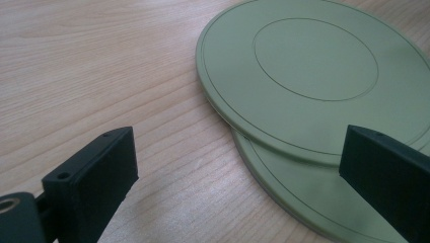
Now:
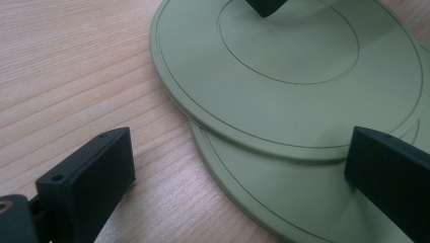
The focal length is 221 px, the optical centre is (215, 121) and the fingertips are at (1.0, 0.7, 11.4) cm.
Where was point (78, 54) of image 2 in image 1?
[133, 74]
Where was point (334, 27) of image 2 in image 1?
[354, 50]
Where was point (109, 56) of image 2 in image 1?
[158, 75]
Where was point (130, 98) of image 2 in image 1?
[179, 112]
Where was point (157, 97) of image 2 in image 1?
[204, 111]
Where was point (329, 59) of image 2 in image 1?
[351, 78]
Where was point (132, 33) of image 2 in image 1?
[177, 56]
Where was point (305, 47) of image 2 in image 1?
[329, 67]
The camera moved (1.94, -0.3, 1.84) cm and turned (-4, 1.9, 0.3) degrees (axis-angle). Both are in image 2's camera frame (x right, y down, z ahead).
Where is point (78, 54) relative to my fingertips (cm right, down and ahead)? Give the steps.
In image 1: (133, 74)
Lens distortion: small
With the camera's turn undone = (133, 74) rotated by (4, -1.9, -0.3) degrees = (123, 57)
Parallax in x = 123 - 78 = 45 px
Pixels from centre = 123 - 215 = -92 px
Depth = (focal length * move right - pixels from centre * move ahead) / parallax = (221 * 1.94 - (-92) * 1.84) / 45 = (428.74 - (-169.28)) / 45 = 598.02 / 45 = 13.3 cm
Right of the camera = (x - centre x) * depth / focal length = (78 - 215) * 13.3 / 221 = -8.2 cm
Down from the camera = (y - centre y) * depth / focal length = (54 - 121) * 13.3 / 221 = -4.0 cm
From the fingertips = (right, down, depth) - fingertips = (-8.2, -4.0, 13.3) - (1.0, 0.7, 11.4) = (-9.2, -4.7, 1.9) cm
Is that point where the fingertips would close? no
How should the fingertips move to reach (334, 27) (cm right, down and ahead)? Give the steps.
In image 1: (354, 50)
Lens distortion: small
With the camera's turn undone = (354, 50) rotated by (4, -1.9, -0.3) degrees = (347, 33)
Parallax in x = 347 - 334 = 13 px
Pixels from centre = 347 - 215 = 132 px
Depth = (focal length * move right - pixels from centre * move ahead) / parallax = (221 * 1.94 - 132 * 1.84) / 13 = (428.74 - 242.88) / 13 = 185.86 / 13 = 14.3 cm
Right of the camera ≈ 7.8 cm
Down from the camera ≈ -6.2 cm
From the fingertips = (right, down, depth) - fingertips = (7.8, -6.2, 14.3) - (1.0, 0.7, 11.4) = (6.8, -6.9, 2.9) cm
Is that point where the fingertips would close? no
